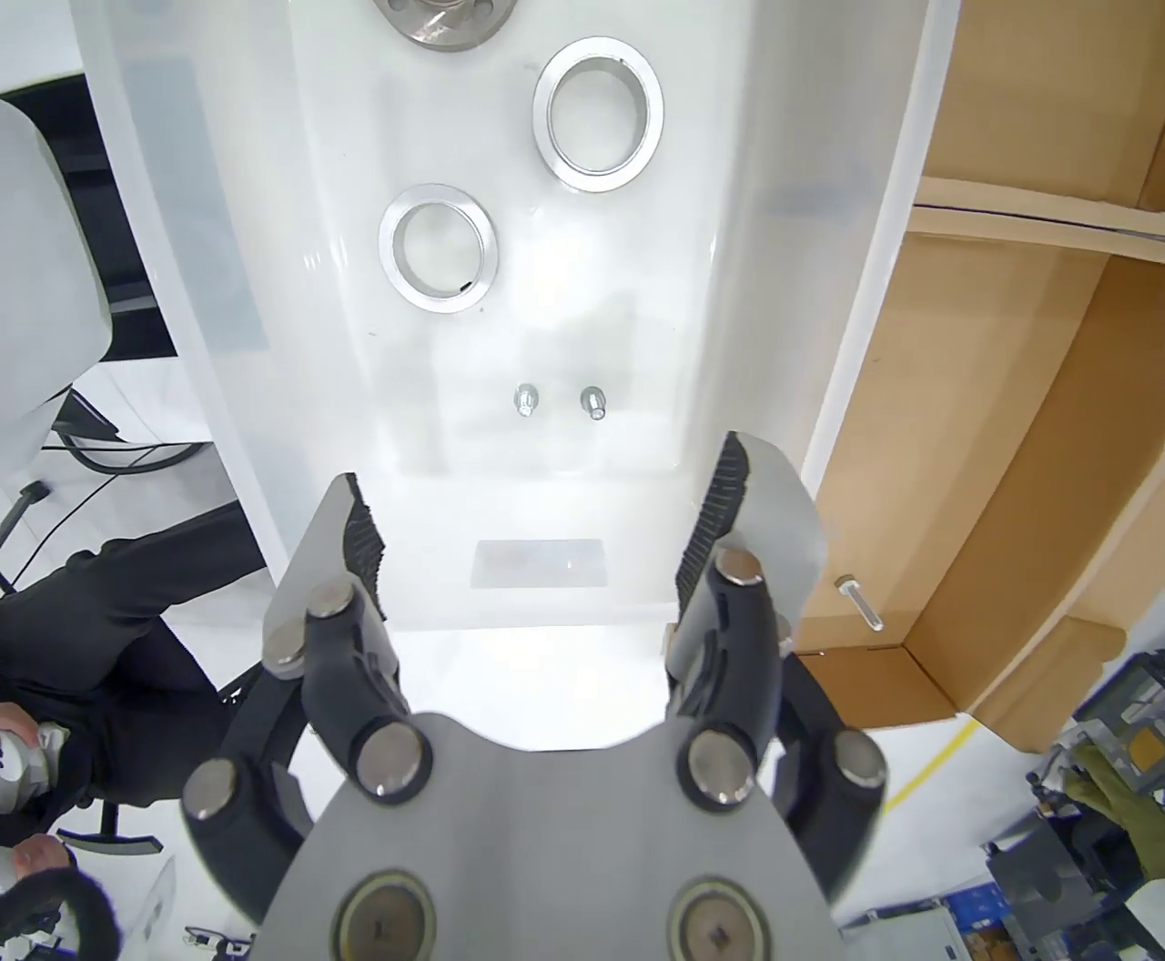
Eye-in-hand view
distance from the pale rectangular label near (541, 564) to the longer bolt near (859, 602) in cm? A rough figure will do.
Answer: Around 24 cm, point to point.
For this image, determine the depth of the translucent white plastic tray. Give it in cm. A rough figure will do.
Answer: The camera is 14 cm from the translucent white plastic tray.
